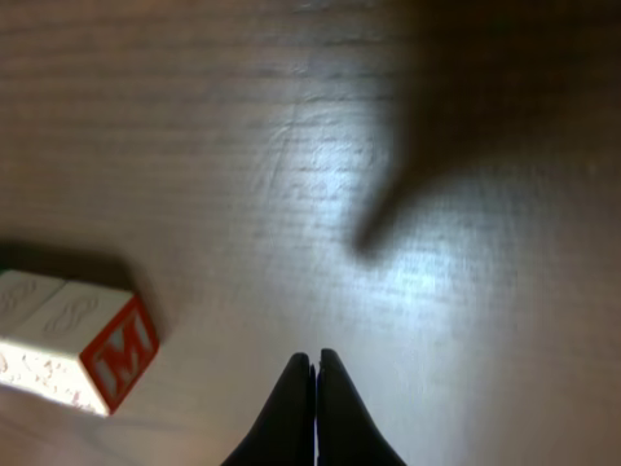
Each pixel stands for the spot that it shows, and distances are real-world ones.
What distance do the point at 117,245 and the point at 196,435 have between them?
4.35 inches

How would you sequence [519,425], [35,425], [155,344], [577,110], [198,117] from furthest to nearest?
[35,425] > [155,344] > [519,425] > [198,117] > [577,110]

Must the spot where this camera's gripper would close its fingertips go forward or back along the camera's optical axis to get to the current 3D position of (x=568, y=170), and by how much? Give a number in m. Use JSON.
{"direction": "back", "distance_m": 0.017}

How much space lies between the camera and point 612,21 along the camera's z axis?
6.3 cm

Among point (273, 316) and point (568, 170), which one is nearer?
point (568, 170)

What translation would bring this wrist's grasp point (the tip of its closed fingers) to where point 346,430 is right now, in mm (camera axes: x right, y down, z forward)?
(6, -6, -35)

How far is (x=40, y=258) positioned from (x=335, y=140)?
0.12 m

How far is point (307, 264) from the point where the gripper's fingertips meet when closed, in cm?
3.1

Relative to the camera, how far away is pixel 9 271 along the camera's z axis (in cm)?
15.5

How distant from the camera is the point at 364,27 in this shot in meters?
0.07

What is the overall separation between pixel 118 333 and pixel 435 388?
0.329 ft

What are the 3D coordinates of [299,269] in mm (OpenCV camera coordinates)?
(-3, 10, 113)

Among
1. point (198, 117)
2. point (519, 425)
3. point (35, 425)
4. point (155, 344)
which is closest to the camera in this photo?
point (198, 117)

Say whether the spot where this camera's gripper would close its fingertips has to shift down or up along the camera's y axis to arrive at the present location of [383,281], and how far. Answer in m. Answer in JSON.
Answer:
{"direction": "up", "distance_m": 0.022}

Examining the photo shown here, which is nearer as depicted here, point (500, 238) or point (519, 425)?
point (500, 238)

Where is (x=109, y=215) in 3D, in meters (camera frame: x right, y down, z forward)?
(-0.060, -0.005, 0.123)

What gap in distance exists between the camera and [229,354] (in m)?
0.15

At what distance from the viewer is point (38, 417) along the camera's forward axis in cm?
24.7

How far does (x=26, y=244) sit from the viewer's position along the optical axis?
14.5 cm

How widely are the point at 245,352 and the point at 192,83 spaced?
9.0 cm

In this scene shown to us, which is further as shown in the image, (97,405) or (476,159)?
(97,405)

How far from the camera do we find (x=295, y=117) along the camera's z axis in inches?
3.46

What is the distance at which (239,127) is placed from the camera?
9.3 cm

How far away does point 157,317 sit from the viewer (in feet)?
0.48

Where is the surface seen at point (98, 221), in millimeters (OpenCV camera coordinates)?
(-64, -3, 126)

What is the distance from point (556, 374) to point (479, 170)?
0.06m

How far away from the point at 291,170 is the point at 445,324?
0.184ft
